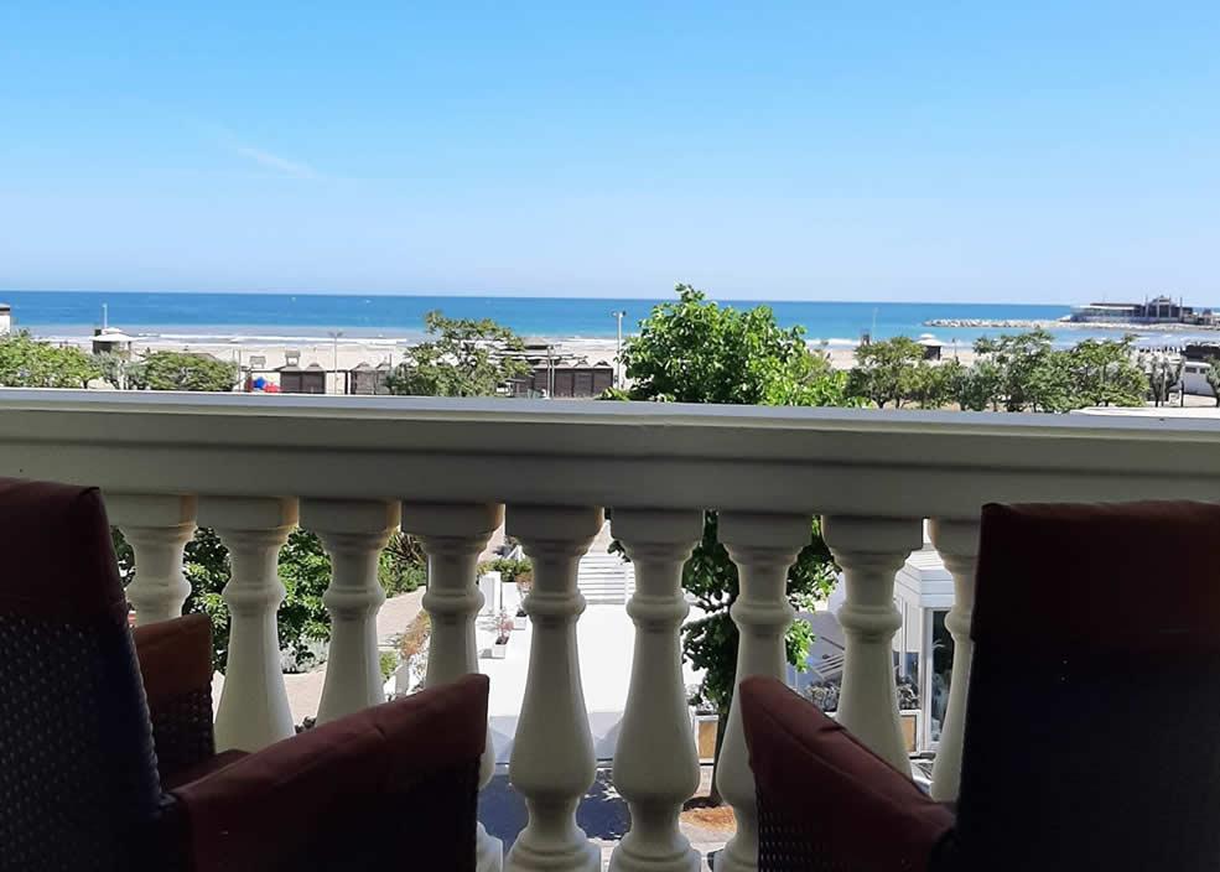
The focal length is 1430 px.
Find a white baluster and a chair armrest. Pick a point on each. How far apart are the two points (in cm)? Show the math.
White baluster: pixel (959, 624), depth ≈ 220.6 cm
Chair armrest: pixel (178, 690), depth ≈ 216.1 cm
Difference across the image ≈ 119.1 cm
Depth difference = 220.6 - 216.1 = 4.5 cm
Total distance = √(difference across the image² + depth difference²) = √(119.1² + 4.5²) = 119.2 cm
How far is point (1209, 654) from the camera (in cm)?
192.8
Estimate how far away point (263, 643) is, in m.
2.27
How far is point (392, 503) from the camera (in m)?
2.23
